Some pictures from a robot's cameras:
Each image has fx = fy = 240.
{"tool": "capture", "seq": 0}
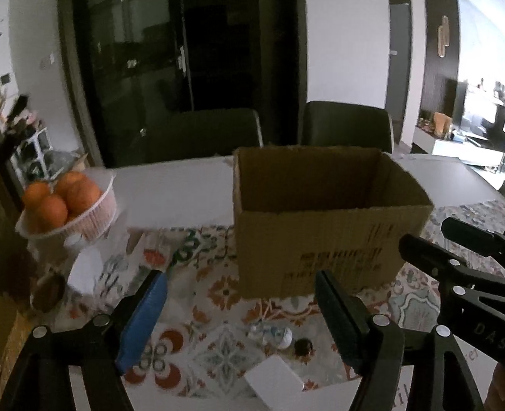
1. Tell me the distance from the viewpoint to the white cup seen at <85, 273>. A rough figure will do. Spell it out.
nine inches
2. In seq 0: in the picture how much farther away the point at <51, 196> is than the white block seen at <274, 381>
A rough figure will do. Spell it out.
five inches
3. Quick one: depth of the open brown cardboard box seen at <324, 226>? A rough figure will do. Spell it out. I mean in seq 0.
nine inches
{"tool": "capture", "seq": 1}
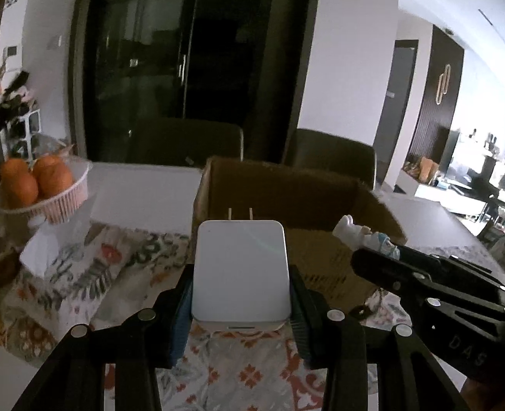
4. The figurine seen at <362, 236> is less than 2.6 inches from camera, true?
no
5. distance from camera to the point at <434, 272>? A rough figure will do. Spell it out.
five inches
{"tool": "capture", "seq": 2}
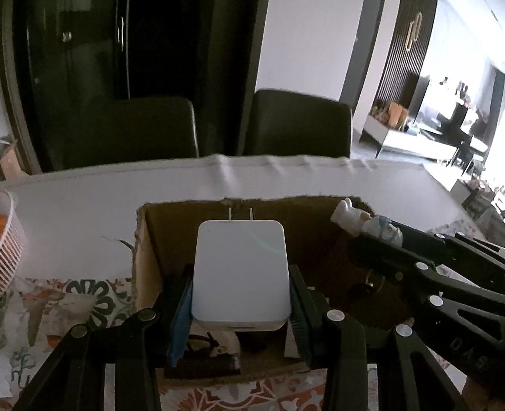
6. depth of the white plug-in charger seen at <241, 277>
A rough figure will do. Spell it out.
four inches
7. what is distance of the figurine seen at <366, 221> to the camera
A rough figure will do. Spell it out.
five inches
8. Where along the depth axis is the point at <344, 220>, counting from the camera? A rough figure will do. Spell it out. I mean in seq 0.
nine inches
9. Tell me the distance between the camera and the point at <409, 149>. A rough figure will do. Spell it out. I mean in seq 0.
ninety-six inches
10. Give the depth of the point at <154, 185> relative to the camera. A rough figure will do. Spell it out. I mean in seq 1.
twenty-one inches
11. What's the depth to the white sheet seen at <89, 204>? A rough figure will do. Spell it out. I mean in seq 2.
fifteen inches
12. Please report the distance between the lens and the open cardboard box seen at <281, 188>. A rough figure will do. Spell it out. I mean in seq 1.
thirteen inches
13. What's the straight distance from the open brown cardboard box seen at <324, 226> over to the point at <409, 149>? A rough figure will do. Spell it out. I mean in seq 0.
one hundred nineteen inches
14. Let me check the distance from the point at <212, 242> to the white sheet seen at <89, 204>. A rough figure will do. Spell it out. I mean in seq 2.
fifteen inches
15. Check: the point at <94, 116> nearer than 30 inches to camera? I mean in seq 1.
no
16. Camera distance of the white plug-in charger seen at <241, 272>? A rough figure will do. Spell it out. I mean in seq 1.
four inches
